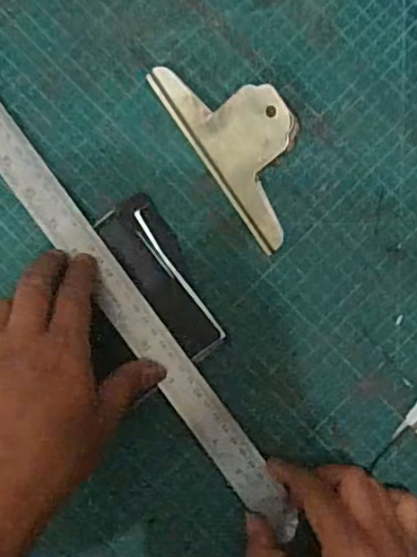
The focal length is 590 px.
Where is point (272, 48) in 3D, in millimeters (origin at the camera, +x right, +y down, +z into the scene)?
(43, -153, 407)

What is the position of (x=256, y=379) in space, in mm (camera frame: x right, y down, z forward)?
(33, 70, 402)

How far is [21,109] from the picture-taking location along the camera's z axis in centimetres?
40.5

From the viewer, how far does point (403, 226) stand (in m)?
0.404

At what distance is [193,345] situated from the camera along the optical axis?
39.9cm

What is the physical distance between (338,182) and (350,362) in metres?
0.124

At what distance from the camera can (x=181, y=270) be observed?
1.316ft

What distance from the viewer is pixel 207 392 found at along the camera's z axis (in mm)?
398

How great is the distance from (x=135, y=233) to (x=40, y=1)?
0.557 ft

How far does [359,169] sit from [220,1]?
5.75 inches

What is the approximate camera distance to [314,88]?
0.407 m

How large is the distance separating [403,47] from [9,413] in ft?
1.112

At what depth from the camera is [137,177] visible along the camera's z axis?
40.6 centimetres

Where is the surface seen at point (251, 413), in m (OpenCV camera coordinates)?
(0.029, 0.092, 0.398)

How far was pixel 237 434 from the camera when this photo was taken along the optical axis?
39.5 centimetres

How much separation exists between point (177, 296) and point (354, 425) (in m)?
0.151

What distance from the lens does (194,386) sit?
0.398 m

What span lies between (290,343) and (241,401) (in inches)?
2.04
